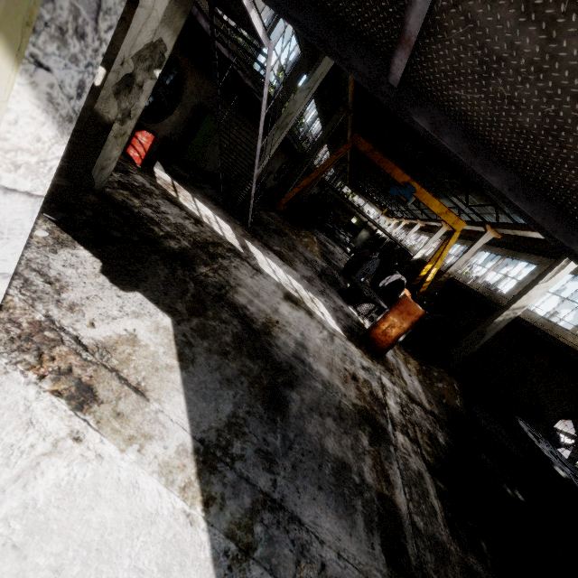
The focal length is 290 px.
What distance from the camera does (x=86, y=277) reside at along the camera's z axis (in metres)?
3.93

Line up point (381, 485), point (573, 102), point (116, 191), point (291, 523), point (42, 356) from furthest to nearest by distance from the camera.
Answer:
point (116, 191) → point (381, 485) → point (291, 523) → point (42, 356) → point (573, 102)

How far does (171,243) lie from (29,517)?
16.8ft

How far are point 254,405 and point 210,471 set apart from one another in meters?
1.21

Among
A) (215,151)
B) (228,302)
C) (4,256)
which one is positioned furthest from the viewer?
(215,151)

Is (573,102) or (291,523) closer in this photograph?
(573,102)

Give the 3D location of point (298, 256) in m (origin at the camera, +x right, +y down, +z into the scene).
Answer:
(0.44, -1.48, 13.34)

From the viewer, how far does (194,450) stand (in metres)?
3.04

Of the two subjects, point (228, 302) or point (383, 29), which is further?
point (228, 302)

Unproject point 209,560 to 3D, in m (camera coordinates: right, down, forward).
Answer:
(-0.65, 2.25, 2.39)

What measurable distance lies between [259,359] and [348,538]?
2660mm

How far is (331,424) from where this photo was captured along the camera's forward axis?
4.94 meters

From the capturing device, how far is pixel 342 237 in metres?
32.1

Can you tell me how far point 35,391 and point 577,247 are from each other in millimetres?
5076

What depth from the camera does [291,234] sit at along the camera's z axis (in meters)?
16.5

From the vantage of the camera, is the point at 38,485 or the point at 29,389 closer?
the point at 38,485

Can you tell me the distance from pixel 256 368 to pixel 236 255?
14.1 ft

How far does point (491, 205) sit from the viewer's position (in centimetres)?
1986

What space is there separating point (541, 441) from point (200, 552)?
7.31 meters

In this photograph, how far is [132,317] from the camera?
3.91 meters

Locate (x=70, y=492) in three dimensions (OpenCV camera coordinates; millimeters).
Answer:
(-1636, 1528, 2168)

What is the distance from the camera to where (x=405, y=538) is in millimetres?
3998

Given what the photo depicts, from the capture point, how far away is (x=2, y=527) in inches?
72.2
